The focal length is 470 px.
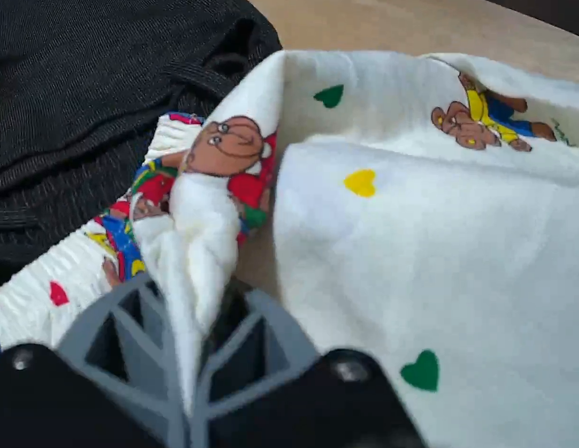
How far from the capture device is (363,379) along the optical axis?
79mm

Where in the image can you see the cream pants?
(507, 264)

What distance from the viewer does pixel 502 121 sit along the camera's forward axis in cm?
18.6

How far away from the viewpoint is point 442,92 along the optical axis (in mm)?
179

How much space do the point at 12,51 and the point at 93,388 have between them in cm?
29.2

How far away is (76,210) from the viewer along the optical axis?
17.6 cm

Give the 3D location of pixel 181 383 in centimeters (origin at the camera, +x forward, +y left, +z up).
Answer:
(8.2, 1.8, -2.9)

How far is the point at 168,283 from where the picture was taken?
10.0 centimetres

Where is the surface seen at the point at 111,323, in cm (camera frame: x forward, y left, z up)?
(9.5, 3.6, -2.2)

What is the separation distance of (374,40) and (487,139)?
0.377 ft

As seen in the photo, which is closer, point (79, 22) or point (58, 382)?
point (58, 382)

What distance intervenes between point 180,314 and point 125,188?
0.337ft

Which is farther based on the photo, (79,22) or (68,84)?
(79,22)

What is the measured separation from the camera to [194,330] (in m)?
0.092

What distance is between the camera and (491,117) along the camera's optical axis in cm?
18.6

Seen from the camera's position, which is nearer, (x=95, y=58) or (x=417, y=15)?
(x=95, y=58)

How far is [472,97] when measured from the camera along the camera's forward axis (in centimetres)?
18.3

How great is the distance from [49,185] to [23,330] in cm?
8.2
